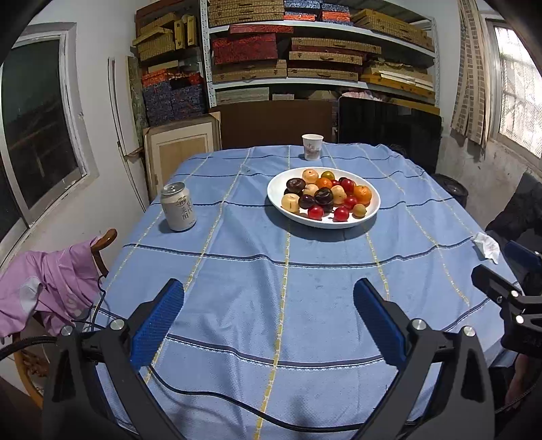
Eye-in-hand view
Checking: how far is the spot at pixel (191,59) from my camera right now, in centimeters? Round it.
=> 138
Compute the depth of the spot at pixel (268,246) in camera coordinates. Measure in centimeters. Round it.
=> 37
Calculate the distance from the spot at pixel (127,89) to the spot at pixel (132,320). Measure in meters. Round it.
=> 1.78
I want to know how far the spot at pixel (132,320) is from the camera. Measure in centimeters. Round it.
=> 7
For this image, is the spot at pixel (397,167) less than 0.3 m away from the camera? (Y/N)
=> N.
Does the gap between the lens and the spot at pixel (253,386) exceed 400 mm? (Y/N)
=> N.
